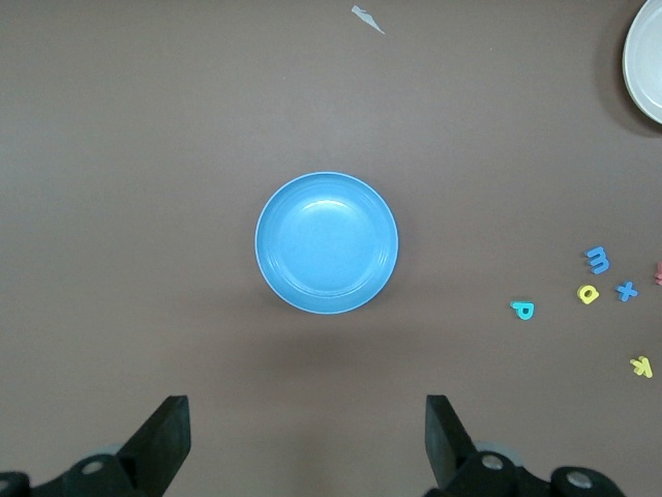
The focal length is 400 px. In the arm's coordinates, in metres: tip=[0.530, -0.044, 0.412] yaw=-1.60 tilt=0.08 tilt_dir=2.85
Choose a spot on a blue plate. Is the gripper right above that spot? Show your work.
Blue plate: pixel (327, 232)
Spot straight below the gripper: (333, 248)
Error right in the image ≈ -0.009 m
Error up in the image ≈ 0.024 m
Image right, in the arm's axes = (cos(yaw), sin(yaw)) = (cos(-1.60), sin(-1.60)) = (-0.029, -1.000)
Image up, in the arm's axes = (-sin(yaw), cos(yaw)) = (1.000, -0.029)
Move = error right × image right + error up × image up = -0.009 × (-0.029, -1.000) + 0.024 × (1.000, -0.029) = (0.024, 0.008) m
Goal = tip + move = (0.530, -0.044) + (0.024, 0.008) = (0.554, -0.036) m
Distance to move = √(0.024² + 0.008²) = 0.025 m
Lined up (within 0.02 m)? 0.025 ≥ 0.02, so no
